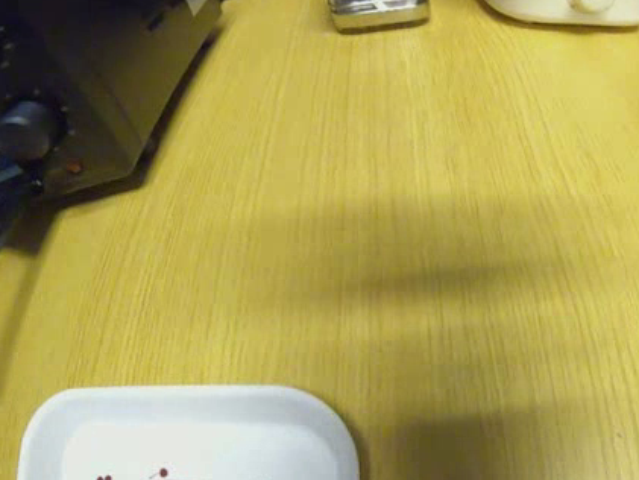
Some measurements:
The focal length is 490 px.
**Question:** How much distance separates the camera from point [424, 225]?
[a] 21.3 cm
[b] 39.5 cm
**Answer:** [a]

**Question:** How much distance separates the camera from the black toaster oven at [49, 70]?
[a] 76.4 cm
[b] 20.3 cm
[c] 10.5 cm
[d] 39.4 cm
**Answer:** [b]

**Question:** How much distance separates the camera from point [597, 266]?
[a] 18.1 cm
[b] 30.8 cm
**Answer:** [a]

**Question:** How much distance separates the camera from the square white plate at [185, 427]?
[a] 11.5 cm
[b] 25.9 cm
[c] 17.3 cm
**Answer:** [c]

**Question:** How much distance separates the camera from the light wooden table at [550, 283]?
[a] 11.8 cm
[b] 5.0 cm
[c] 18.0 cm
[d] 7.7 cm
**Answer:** [c]

